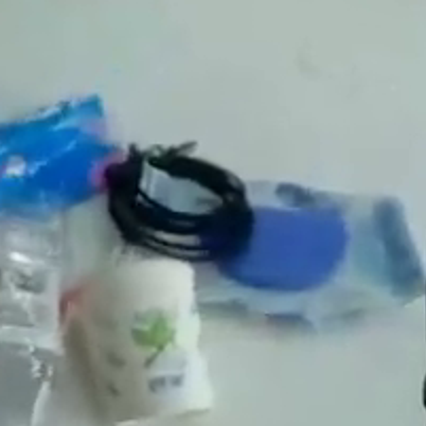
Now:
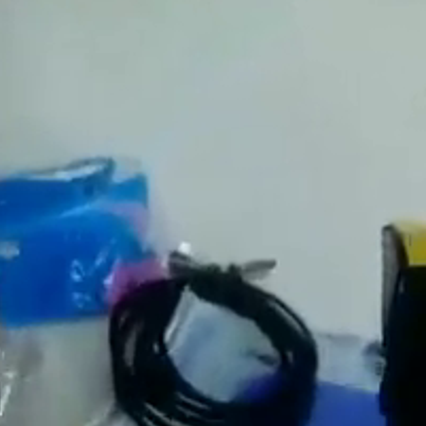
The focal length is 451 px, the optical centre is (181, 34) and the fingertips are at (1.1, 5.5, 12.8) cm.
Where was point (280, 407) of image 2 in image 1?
[232, 217]
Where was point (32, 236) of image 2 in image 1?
[36, 145]
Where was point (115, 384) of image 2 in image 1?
[119, 228]
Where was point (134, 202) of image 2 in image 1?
[95, 116]
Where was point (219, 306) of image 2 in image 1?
[169, 172]
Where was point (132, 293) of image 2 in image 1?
[111, 172]
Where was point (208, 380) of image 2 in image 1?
[181, 208]
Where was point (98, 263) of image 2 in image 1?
[82, 164]
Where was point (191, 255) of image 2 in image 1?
[140, 143]
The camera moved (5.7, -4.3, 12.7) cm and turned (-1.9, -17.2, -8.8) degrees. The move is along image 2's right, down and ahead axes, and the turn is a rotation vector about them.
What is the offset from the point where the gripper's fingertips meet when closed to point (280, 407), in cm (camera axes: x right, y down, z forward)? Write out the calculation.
Match in image 1: (232, 217)
Lens distortion: too large to triangulate
Depth by eye ≈ 15.0 cm
Right of the camera ≈ 4.6 cm
Down from the camera ≈ 17.1 cm
From the fingertips = (right, down, depth) - fingertips = (4.6, 17.1, 15.0) - (1.1, 5.5, 12.8) = (3.5, 11.6, 2.2) cm
Is that point where the fingertips would close? no
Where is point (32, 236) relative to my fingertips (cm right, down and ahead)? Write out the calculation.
Match in image 1: (36, 145)
Lens distortion: large, but it has little effect on this depth
With the camera's turn undone = (36, 145) rotated by (1.9, 17.2, 8.8) degrees = (163, 112)
Disparity in x = 163 - 32 = 131 px
Pixels from centre = 163 - 181 = -18 px
Depth = (focal length · move right - pixels from centre · move ahead) / disparity = (451 · 5.7 - (-18) · 12.7) / 131 = (2570.7 - (-228.6)) / 131 = 2799.3 / 131 = 21.4 cm
Right of the camera ≈ -7.9 cm
Down from the camera ≈ 10.8 cm
From the fingertips = (right, down, depth) - fingertips = (-7.9, 10.8, 21.4) - (1.1, 5.5, 12.8) = (-9.0, 5.3, 8.6) cm
Is that point where the fingertips would close? no
